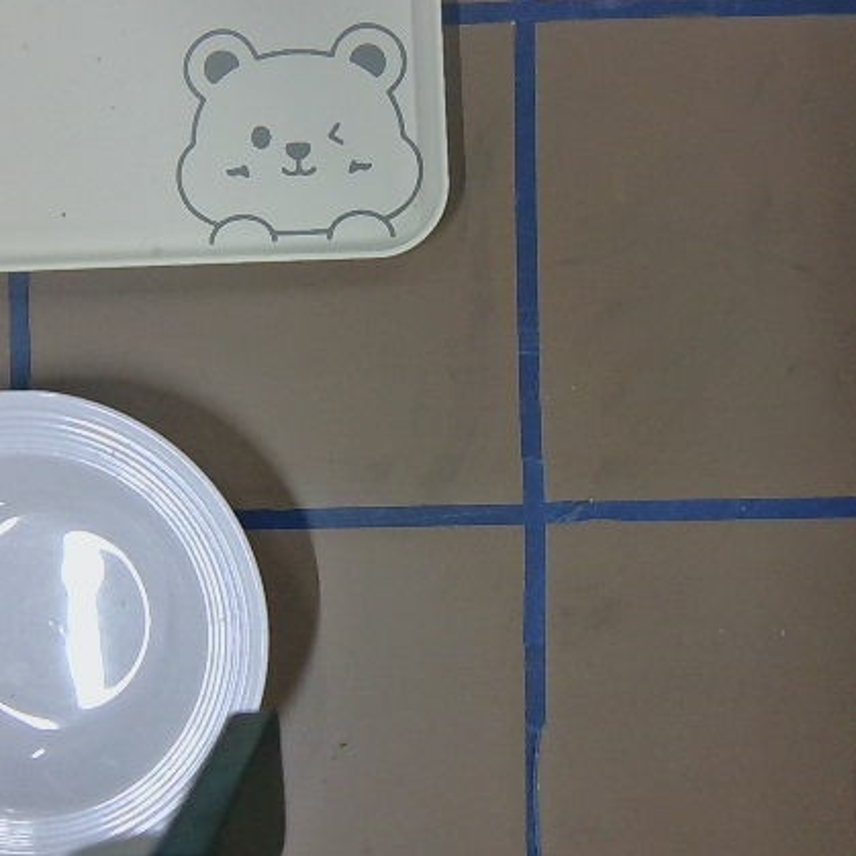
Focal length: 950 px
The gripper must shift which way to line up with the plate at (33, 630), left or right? left
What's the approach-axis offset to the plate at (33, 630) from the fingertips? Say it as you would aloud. two hundred eighty-one millimetres
